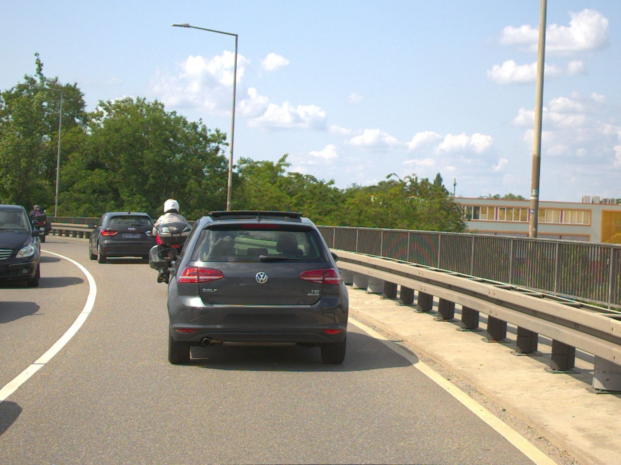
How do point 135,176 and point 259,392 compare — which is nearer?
point 259,392

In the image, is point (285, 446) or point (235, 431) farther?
point (235, 431)

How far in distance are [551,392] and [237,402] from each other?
100 inches

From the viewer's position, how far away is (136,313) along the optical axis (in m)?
19.2

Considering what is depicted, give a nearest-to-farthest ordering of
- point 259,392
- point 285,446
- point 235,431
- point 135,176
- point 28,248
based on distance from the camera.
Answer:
point 285,446 < point 235,431 < point 259,392 < point 28,248 < point 135,176

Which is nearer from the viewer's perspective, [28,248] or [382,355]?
[382,355]

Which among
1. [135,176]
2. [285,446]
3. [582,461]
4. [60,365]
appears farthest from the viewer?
[135,176]

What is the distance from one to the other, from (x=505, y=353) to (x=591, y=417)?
4.05m

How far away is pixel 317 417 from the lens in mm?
9845

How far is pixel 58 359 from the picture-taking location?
44.5 ft

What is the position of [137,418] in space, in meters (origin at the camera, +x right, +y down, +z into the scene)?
(-1.27, 1.35, 9.75)

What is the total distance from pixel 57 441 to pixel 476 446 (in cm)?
281

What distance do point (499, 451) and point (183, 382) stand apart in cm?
405

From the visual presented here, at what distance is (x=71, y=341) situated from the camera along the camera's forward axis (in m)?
15.2

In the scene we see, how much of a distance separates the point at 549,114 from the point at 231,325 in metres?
13.0

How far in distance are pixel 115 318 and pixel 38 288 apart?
274 inches

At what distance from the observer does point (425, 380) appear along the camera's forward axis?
1206 cm

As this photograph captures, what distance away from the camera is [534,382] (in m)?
11.4

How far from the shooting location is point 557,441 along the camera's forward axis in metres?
8.72

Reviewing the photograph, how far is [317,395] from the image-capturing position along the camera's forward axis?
1116cm

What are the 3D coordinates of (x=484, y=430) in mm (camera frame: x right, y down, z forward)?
(1239, 1400, 9439)

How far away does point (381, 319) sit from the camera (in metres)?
17.8

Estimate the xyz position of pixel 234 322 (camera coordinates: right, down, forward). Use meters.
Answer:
(-0.67, 0.79, 11.72)
